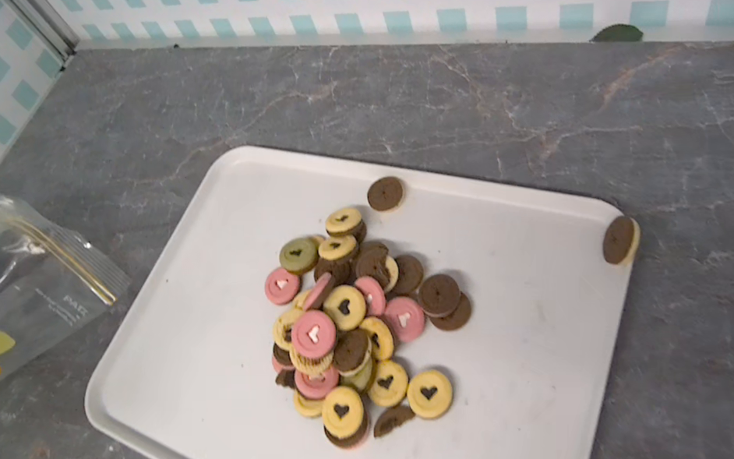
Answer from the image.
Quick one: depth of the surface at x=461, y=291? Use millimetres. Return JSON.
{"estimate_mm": 376}
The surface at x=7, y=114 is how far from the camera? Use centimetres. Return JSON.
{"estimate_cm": 75.8}
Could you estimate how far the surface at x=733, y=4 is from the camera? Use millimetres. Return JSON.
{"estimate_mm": 465}
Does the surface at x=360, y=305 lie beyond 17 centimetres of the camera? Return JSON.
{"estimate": true}
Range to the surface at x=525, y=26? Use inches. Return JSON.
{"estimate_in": 21.6}
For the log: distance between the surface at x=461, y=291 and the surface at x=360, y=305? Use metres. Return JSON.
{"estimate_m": 0.074}
